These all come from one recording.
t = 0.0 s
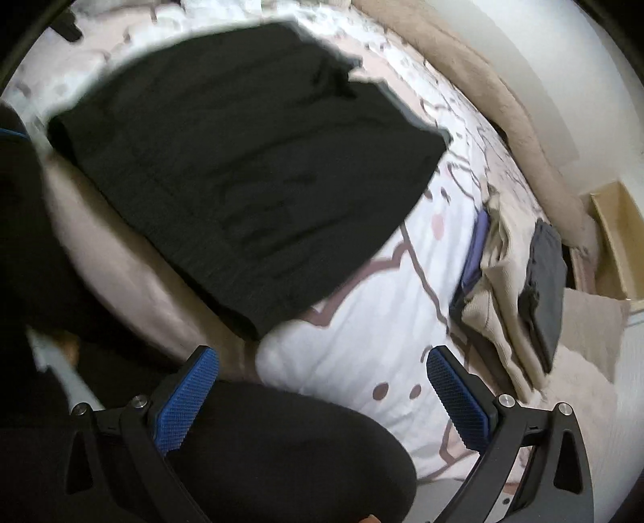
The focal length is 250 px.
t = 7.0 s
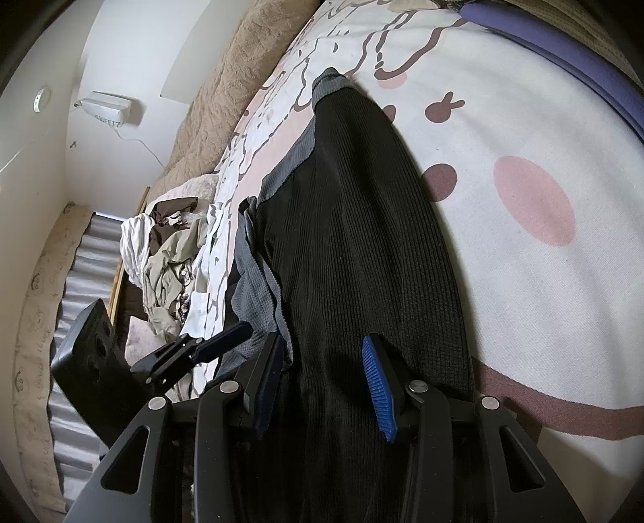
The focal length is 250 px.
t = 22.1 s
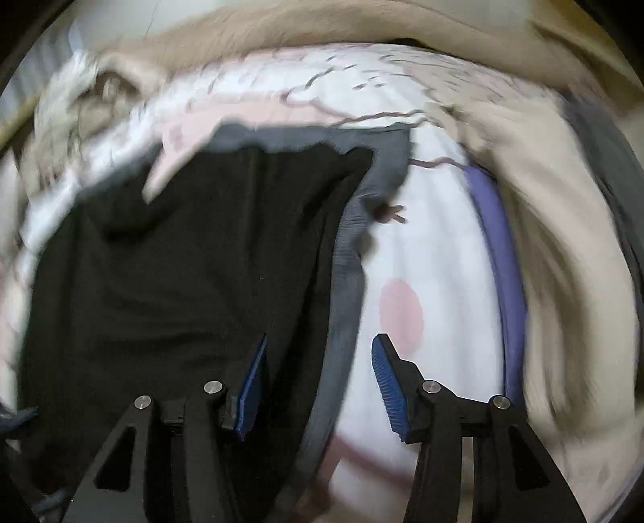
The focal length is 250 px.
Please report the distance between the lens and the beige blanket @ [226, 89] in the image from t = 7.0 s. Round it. 62 cm.
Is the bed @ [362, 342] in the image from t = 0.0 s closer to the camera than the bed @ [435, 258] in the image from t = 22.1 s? No.
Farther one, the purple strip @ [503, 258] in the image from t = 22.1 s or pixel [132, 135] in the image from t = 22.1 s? Pixel [132, 135] in the image from t = 22.1 s.
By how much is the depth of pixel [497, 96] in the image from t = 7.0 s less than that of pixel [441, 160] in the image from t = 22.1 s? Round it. 14 cm.
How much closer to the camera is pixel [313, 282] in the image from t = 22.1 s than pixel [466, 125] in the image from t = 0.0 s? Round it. 43 cm.
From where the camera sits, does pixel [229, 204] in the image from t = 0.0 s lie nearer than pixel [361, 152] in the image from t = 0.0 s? Yes.
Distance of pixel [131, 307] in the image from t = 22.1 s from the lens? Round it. 15 cm.
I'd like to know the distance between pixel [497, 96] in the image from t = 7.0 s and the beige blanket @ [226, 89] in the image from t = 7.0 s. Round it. 88 cm.
